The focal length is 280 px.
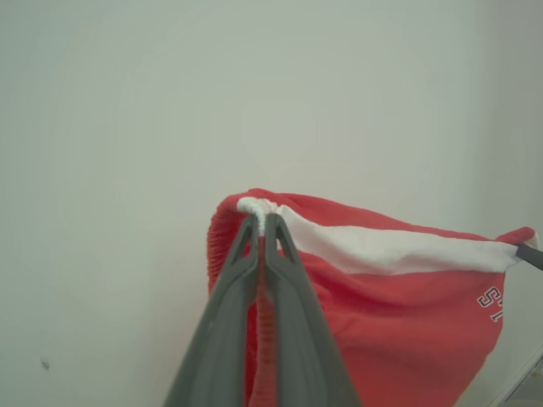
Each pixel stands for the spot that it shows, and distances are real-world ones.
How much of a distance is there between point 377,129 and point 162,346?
0.911 ft

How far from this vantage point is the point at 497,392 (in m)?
0.55

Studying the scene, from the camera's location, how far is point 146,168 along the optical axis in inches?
7.07

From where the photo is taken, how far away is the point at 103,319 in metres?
0.17

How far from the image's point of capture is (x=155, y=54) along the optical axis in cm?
17.4

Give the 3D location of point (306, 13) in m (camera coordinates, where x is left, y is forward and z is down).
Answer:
(-0.031, 0.237, -0.169)

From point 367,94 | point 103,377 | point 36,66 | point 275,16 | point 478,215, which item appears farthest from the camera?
point 478,215

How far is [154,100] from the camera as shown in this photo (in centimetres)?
17.7

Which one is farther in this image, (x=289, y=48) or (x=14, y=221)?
(x=289, y=48)

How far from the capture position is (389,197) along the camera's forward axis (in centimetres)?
30.9

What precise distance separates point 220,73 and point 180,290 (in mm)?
163

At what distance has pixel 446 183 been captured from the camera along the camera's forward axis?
0.37 m

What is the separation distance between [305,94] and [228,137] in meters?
0.08

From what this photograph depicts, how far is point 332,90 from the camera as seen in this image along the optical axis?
25.3cm

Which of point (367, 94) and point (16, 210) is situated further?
point (367, 94)

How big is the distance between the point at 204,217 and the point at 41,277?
4.17 inches

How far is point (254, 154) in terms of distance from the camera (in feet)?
0.72

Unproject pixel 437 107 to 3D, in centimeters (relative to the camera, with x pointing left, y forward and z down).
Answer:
(-20.3, 33.9, -11.8)

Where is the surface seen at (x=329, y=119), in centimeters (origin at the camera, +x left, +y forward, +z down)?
(-5.4, 25.5, -7.8)

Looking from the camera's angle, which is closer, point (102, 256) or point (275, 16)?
point (102, 256)

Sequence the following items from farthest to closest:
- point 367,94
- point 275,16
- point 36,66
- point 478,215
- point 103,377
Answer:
point 478,215 → point 367,94 → point 275,16 → point 103,377 → point 36,66

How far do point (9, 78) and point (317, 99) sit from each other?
21.7 cm

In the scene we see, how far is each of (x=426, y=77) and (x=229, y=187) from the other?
0.915ft
